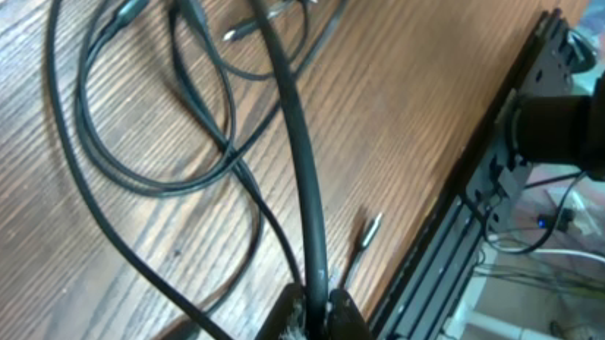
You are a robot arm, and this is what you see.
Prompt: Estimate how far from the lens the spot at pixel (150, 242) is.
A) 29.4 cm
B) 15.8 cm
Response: A

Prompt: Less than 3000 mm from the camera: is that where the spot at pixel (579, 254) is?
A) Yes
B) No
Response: A

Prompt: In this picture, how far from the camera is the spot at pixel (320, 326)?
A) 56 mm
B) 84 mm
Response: B

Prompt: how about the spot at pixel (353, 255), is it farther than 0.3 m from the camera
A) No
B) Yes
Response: B

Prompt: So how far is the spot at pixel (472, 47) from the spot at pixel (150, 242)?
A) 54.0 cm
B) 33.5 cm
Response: B

